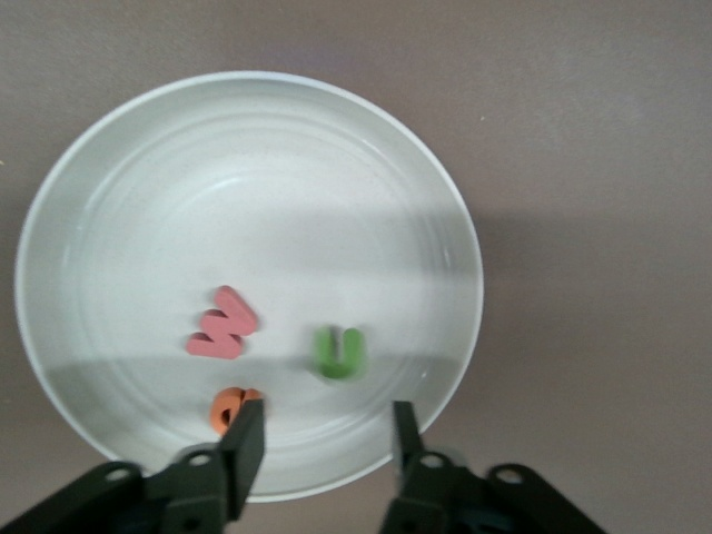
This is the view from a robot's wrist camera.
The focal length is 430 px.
- Need to know how much deeper the spot at pixel (645, 245) is than the spot at pixel (177, 483). Use m. Number only.
= 0.127
- Need to know how much deeper the spot at pixel (644, 437) is than the spot at pixel (293, 228). Use m. Number only.
= 0.069
- Need to know how much deeper the spot at pixel (345, 513) is than the spot at pixel (71, 263). Use m. Number only.
= 0.072
- how far apart the spot at pixel (71, 263) and the spot at pixel (177, 483)
Use m. Number only.
= 0.118
- What distance separates the spot at pixel (670, 121) from the camera? Use m. Number only.
= 0.218
